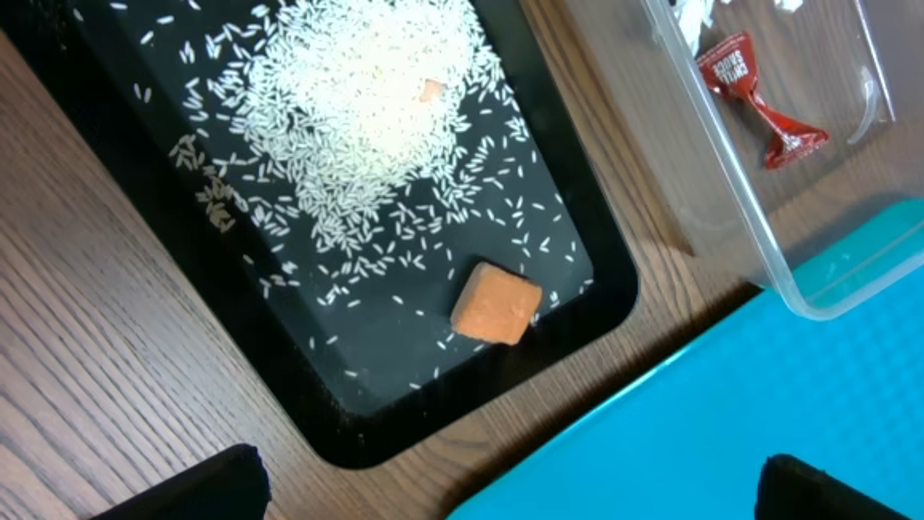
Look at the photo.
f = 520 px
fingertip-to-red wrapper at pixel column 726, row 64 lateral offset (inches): 5 to the right
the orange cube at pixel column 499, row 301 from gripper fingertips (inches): 7
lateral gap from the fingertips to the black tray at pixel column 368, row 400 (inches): 3 to the left
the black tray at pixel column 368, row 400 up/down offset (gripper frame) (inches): 4 down
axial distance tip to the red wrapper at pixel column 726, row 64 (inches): 9
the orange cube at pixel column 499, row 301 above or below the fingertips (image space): above
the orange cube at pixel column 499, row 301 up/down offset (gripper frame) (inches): 2 down
